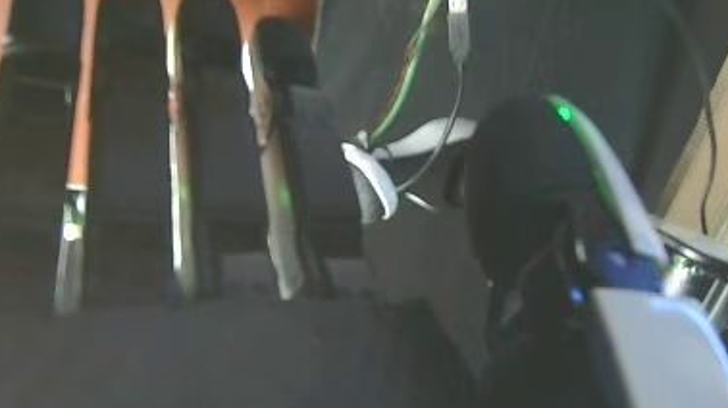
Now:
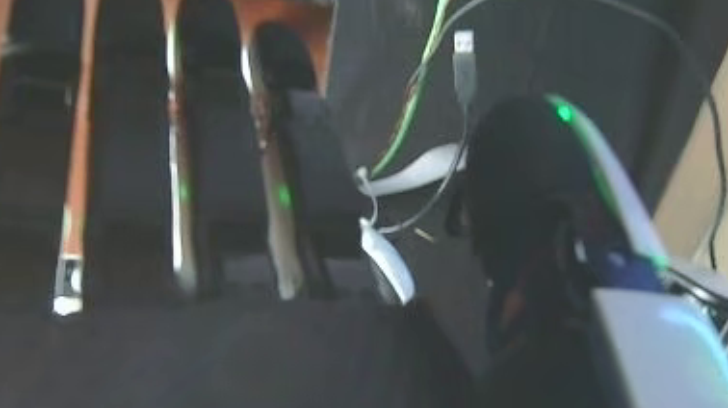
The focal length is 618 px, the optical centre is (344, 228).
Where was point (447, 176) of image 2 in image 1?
[442, 139]
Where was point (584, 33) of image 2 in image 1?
[589, 23]
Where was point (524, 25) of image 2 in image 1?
[530, 13]
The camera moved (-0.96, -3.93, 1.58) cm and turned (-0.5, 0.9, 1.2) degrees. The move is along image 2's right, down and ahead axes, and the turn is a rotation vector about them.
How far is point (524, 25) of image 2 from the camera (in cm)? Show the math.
In image 1: (530, 13)
Lens distortion: small
With the camera's turn undone = (530, 13) rotated by (0.5, -0.9, -1.2) degrees = (515, 4)
Parallax in y = 4 - 25 = -21 px
Pixels from centre = 4 - 228 = -224 px
Depth = (focal length * move down - pixels from centre * move ahead) / parallax = (618 * (-3.93) - (-224) * 1.58) / (-21) = (-2428.74 - (-353.92)) / (-21) = -2074.82 / (-21) = 98.8 cm
